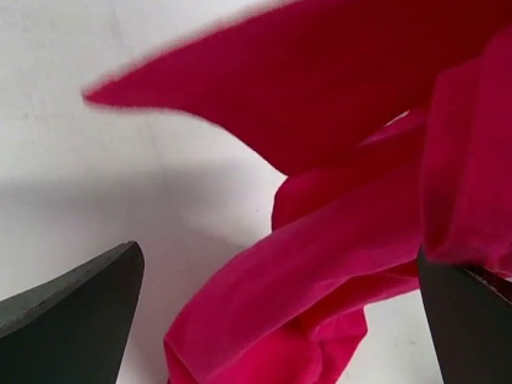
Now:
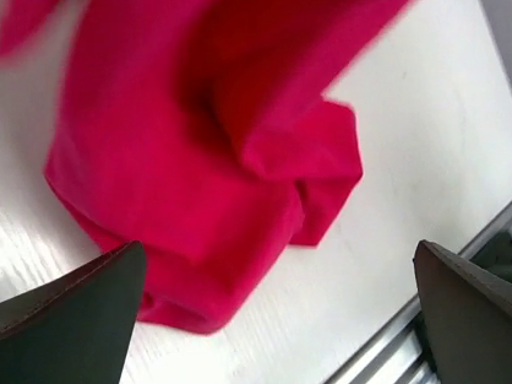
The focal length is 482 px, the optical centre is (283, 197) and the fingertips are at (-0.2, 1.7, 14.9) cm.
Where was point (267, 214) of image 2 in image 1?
[298, 366]
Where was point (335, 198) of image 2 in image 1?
[345, 352]
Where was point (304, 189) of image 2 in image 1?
[323, 346]
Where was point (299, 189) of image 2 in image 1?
[320, 347]
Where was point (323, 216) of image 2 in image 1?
[336, 367]
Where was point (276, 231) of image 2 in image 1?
[301, 380]
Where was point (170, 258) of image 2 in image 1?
out of view
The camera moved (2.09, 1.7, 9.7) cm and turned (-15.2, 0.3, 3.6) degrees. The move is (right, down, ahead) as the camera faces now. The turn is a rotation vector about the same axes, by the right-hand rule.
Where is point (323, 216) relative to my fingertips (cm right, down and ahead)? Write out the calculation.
In image 1: (336, 367)
Lens distortion: small
Without the rotation = (336, 367) rotated by (15.2, -0.3, -3.6) degrees = (337, 229)
Disparity in x = 337 − 323 = 14 px
Pixels from centre = 337 − 283 = 54 px
Depth = (focal length × move right − pixels from centre × move ahead) ÷ disparity = (482 × 2.09 − 54 × 9.7) ÷ 14 = (1007.38 − 523.8) ÷ 14 = 483.58 ÷ 14 = 34.5 cm
Right of the camera = (x − centre x) × depth ÷ focal length = (323 − 283) × 34.5 ÷ 482 = 2.9 cm
Down from the camera = (y − centre y) × depth ÷ focal length = (216 − 197) × 34.5 ÷ 482 = 1.4 cm
From the fingertips = (right, down, depth) − fingertips = (2.9, 1.4, 34.5) − (-0.2, 1.7, 14.9) = (3.1, -0.3, 19.6) cm
Is that point where the fingertips would close? no
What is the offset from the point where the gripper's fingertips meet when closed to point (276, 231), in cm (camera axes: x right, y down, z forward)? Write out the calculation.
In image 1: (301, 380)
Lens distortion: small
Without the rotation = (301, 380) rotated by (15.2, -0.3, -3.6) degrees = (304, 243)
Disparity in x = 304 − 276 = 28 px
Pixels from centre = 304 − 283 = 21 px
Depth = (focal length × move right − pixels from centre × move ahead) ÷ disparity = (482 × 2.09 − 21 × 9.7) ÷ 28 = (1007.38 − 203.7) ÷ 28 = 803.68 ÷ 28 = 28.7 cm
Right of the camera = (x − centre x) × depth ÷ focal length = (276 − 283) × 28.7 ÷ 482 = -0.4 cm
Down from the camera = (y − centre y) × depth ÷ focal length = (231 − 197) × 28.7 ÷ 482 = 2.0 cm
From the fingertips = (right, down, depth) − fingertips = (-0.4, 2.0, 28.7) − (-0.2, 1.7, 14.9) = (-0.2, 0.3, 13.8) cm
Is that point where the fingertips would close? no
